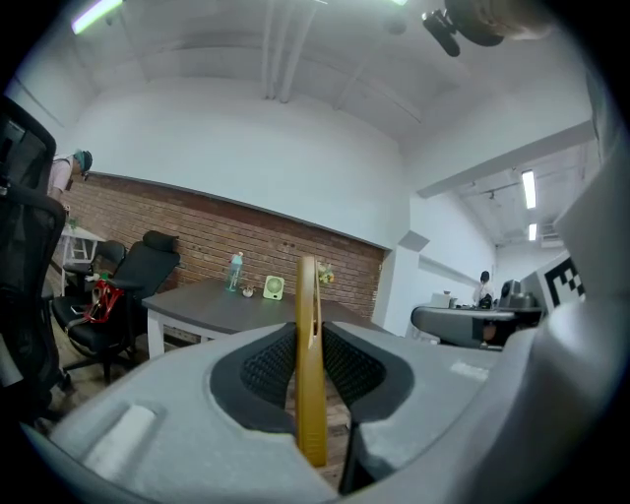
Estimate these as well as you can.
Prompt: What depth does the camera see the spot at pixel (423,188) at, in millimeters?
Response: 1464

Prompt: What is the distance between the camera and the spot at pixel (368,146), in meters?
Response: 1.623

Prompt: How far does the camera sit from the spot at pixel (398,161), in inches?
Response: 70.1

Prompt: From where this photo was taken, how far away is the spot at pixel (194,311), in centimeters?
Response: 47.4

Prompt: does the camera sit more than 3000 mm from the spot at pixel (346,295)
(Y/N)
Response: N.

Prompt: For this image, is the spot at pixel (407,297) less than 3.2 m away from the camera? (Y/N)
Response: Y.

